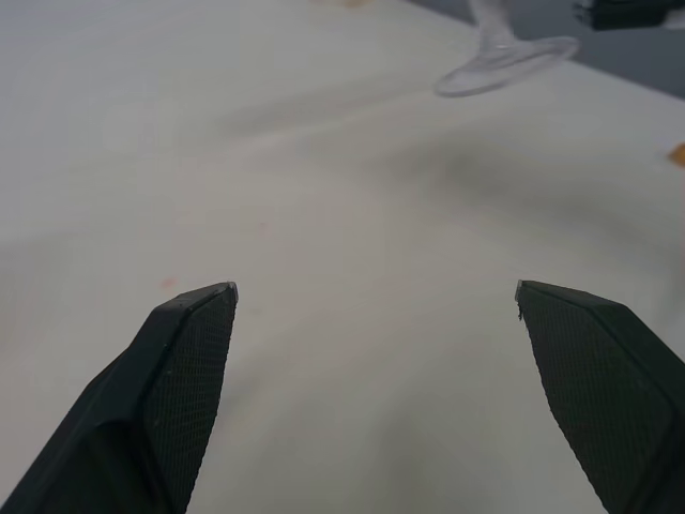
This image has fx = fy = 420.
- Say whether the spot at pixel [611, 410] sits closer to the lens than the spot at pixel [422, 181] does.
- Yes
- Say whether the spot at pixel [211, 328] sits closer to the lens than the spot at pixel [664, 488] does.
- No
- Say whether the spot at pixel [620, 363] sits closer to the lens than the spot at pixel [382, 467] does.
- Yes
- Depth to the spot at pixel [609, 409], please. Report lengths in cm. Tell me briefly.
- 6.8cm from the camera.
- If I drew a straight line from the spot at pixel [664, 488] to the spot at pixel [620, 363], how long would it be? Report lengths in cm. Tell me briefly.
- I get 1.8cm.
